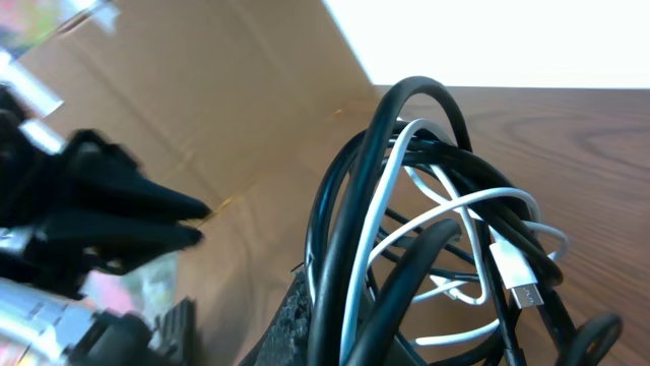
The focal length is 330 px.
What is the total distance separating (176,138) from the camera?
0.93m

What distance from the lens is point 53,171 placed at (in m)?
0.20

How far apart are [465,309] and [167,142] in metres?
0.86

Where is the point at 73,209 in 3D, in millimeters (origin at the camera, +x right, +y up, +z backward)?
(-144, -16, -189)

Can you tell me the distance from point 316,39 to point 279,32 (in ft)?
0.36

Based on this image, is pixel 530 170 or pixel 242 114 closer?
pixel 530 170

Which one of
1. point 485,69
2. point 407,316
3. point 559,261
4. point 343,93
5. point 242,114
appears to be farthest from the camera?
point 343,93

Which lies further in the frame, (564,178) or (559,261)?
(564,178)

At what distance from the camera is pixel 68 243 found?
177mm

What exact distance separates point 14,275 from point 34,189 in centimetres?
4.8

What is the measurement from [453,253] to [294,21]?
80.1 cm

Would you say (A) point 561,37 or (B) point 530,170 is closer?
(B) point 530,170

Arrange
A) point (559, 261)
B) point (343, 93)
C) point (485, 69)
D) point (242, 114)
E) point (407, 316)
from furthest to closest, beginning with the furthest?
point (343, 93), point (242, 114), point (485, 69), point (407, 316), point (559, 261)

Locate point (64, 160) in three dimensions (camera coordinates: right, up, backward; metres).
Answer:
(-0.162, 0.013, -0.205)

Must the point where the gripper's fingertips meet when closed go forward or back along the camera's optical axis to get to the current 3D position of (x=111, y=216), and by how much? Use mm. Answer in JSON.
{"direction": "forward", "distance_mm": 94}

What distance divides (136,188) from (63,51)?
850 millimetres

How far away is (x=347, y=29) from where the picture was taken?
95.9 cm

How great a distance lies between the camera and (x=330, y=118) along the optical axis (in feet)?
3.47

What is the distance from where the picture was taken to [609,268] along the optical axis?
0.29 metres

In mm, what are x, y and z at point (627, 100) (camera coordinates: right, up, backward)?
(397, 106, -424)

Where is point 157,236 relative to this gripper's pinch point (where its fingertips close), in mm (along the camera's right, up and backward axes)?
(-94, 3, -93)

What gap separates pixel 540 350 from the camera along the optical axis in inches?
10.99

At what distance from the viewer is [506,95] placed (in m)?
0.59

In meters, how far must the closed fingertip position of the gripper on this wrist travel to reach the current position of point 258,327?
0.47

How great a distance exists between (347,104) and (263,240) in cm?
55.4

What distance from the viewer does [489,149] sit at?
1.667ft

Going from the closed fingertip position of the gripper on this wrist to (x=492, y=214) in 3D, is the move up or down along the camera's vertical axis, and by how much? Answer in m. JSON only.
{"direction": "up", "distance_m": 0.023}
